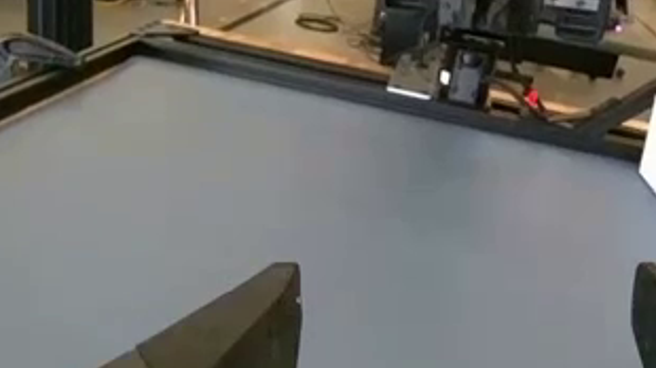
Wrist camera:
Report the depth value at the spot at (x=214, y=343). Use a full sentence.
The camera sees the spot at (x=214, y=343) at a depth of 7.9 cm.
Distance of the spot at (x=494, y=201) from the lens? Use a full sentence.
The photo places the spot at (x=494, y=201) at a depth of 57.0 cm.
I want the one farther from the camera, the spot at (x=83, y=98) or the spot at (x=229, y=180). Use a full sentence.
Ranking the spot at (x=83, y=98) and the spot at (x=229, y=180) by depth, the farther comes out as the spot at (x=83, y=98).
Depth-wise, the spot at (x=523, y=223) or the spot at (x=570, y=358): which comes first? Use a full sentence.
In this photo, of the spot at (x=523, y=223) and the spot at (x=570, y=358), the one closer to the camera is the spot at (x=570, y=358).
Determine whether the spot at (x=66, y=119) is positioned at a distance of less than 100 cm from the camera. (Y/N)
Y
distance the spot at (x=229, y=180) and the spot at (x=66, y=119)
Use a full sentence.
The distance from the spot at (x=229, y=180) to the spot at (x=66, y=119) is 16.5 cm.
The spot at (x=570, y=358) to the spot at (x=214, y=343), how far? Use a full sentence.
The spot at (x=570, y=358) and the spot at (x=214, y=343) sit about 34.8 cm from each other.
